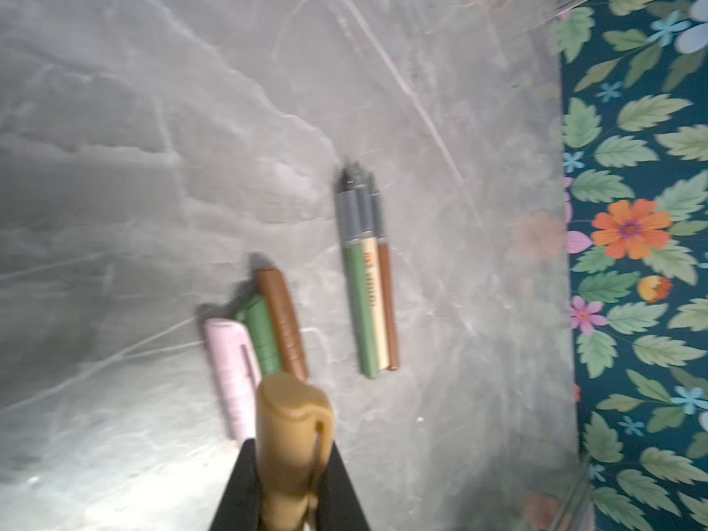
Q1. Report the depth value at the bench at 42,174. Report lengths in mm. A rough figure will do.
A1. 95

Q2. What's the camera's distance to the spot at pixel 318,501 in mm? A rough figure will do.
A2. 71

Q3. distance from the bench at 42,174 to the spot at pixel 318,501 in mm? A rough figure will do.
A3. 126

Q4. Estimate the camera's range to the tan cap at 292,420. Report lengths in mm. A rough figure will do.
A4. 64

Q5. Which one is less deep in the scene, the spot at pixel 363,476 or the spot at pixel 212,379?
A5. spot at pixel 212,379

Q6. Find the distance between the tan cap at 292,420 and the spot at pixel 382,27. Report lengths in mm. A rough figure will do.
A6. 263

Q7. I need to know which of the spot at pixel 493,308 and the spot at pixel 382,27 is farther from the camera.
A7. spot at pixel 493,308

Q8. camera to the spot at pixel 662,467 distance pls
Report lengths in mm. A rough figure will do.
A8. 613

